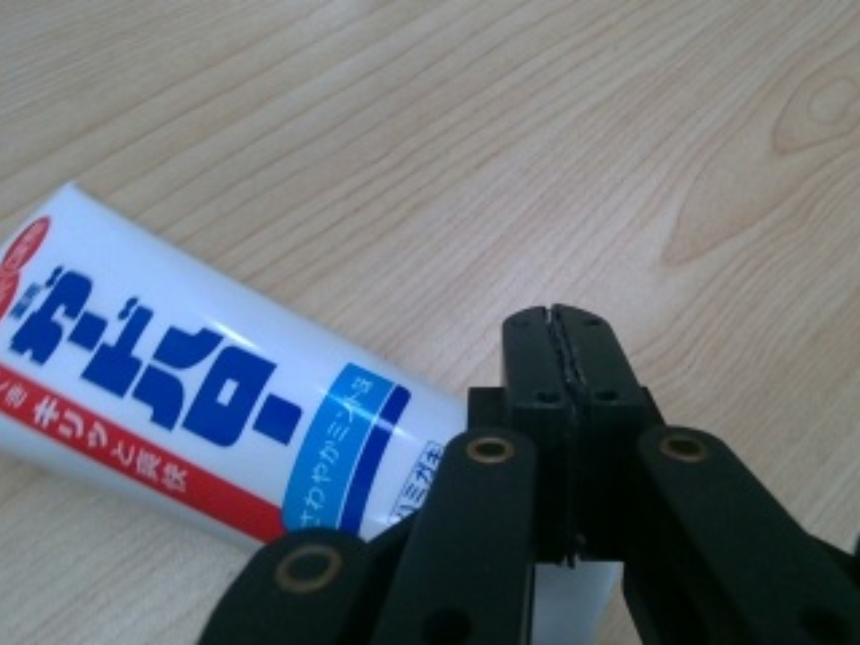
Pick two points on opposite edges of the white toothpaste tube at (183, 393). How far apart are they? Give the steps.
Actual span ≈ 4.6 cm
Edges: (128, 494), (242, 287)
Apparent span = √((242 − 128)² + (494 − 287)²) = 236 px
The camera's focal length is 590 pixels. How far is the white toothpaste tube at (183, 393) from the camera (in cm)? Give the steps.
Distance = focal length × actual span / apparent span = 590 × 4.6 / 236 = 11.5 cm
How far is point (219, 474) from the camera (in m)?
0.11
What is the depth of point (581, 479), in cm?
7.9
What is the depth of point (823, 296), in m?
0.16
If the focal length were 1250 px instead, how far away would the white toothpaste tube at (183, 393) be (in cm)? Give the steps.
Distance = focal length × actual span / apparent span = 1250 × 4.6 / 236 = 24.4 cm
